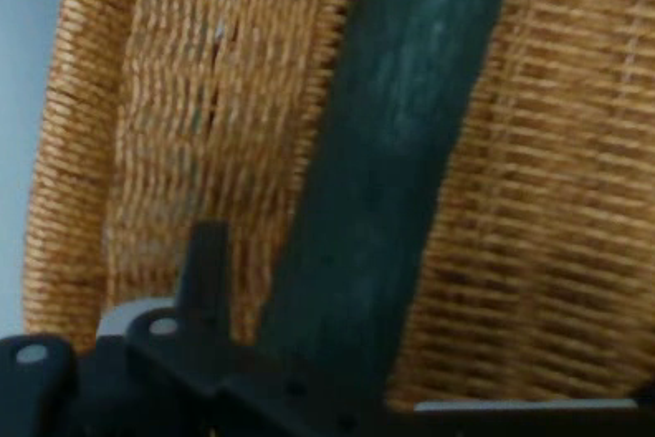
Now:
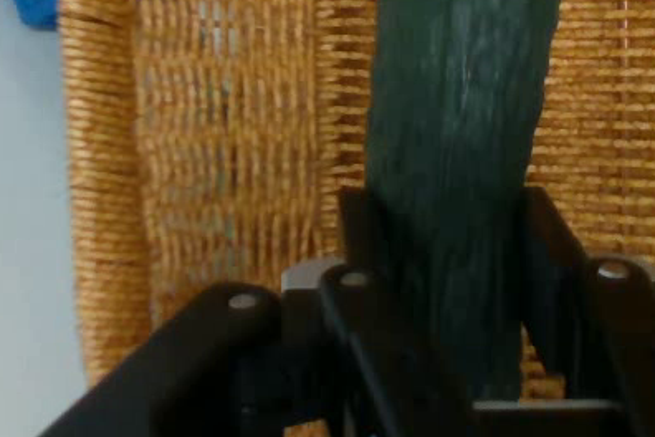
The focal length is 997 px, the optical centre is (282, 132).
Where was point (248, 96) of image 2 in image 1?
[241, 42]
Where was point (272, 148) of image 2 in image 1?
[254, 98]
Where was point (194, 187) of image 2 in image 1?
[169, 120]
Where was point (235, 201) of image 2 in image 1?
[207, 143]
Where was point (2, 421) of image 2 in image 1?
out of view
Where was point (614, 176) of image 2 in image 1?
[594, 188]
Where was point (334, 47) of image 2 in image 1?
[337, 10]
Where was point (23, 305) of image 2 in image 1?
out of view
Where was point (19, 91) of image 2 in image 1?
out of view
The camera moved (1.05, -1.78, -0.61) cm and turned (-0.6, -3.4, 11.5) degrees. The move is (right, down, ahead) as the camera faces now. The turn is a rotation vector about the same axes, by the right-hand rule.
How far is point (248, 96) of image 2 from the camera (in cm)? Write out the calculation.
In image 1: (241, 42)
Lens distortion: small
Without the rotation = (241, 42) rotated by (0.6, 3.4, -11.5) degrees = (282, 36)
Shift in y = 36 − 96 = -60 px
Pixels from centre = 36 − 132 = -96 px
Depth = (focal length × move down − pixels from centre × move ahead) / shift = (997 × (-1.78) − (-96) × (-0.61)) / (-60) = (-1774.66 − 58.56) / (-60) = -1833.22 / (-60) = 30.6 cm
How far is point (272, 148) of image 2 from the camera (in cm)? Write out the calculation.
In image 1: (254, 98)
Lens distortion: small
Without the rotation = (254, 98) rotated by (0.6, 3.4, -11.5) degrees = (306, 88)
Shift in y = 88 − 148 = -60 px
Pixels from centre = 88 − 132 = -44 px
Depth = (focal length × move down − pixels from centre × move ahead) / shift = (997 × (-1.78) − (-44) × (-0.61)) / (-60) = (-1774.66 − 26.84) / (-60) = -1801.5 / (-60) = 30.0 cm
